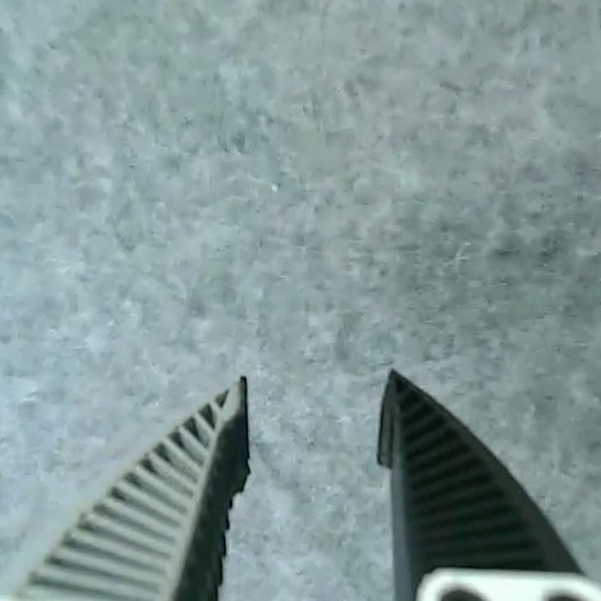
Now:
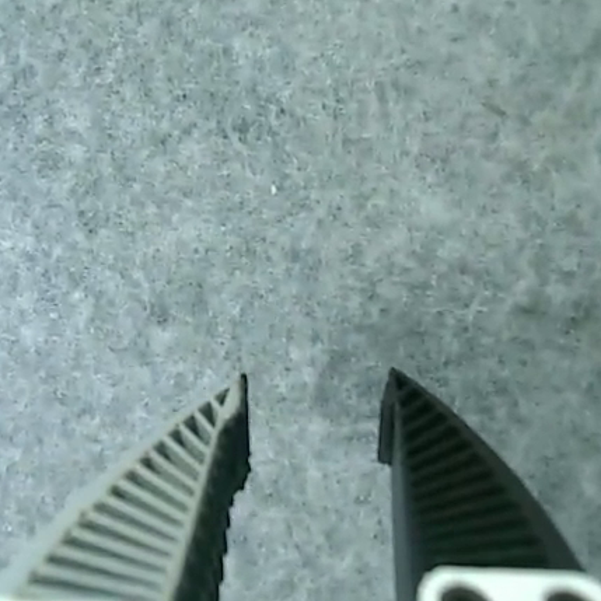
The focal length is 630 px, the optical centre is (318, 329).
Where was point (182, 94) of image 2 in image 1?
[186, 120]
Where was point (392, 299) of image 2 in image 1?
[388, 262]
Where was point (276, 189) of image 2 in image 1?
[277, 187]
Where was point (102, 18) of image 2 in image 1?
[109, 69]
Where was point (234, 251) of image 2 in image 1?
[250, 244]
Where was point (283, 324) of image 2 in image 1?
[300, 298]
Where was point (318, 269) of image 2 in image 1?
[322, 248]
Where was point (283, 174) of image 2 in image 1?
[280, 173]
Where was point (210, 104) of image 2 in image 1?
[210, 124]
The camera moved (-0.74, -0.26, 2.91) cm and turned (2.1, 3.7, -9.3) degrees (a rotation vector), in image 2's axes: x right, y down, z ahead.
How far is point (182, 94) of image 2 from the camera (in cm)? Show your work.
Match in image 1: (186, 120)
Lens distortion: small
Without the rotation = (186, 120) rotated by (-2.1, -3.7, 9.3) degrees = (179, 121)
Shift in y = 121 - 94 = 27 px
Pixels from centre = 121 - 329 = -208 px
Depth = (focal length · move down - pixels from centre · move ahead) / shift = (630 · (-0.26) - (-208) · 2.91) / 27 = (-163.8 - (-605.28)) / 27 = 441.48 / 27 = 16.4 cm
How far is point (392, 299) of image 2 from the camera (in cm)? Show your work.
Match in image 1: (388, 262)
Lens distortion: small
Without the rotation = (388, 262) rotated by (-2.1, -3.7, 9.3) degrees = (355, 294)
Shift in x = 355 - 392 = -37 px
Pixels from centre = 355 - 318 = 37 px
Depth = (focal length · move right - pixels from centre · move ahead) / shift = (630 · (-0.74) - 37 · 2.91) / (-37) = (-466.2 - 107.67) / (-37) = -573.87 / (-37) = 15.5 cm
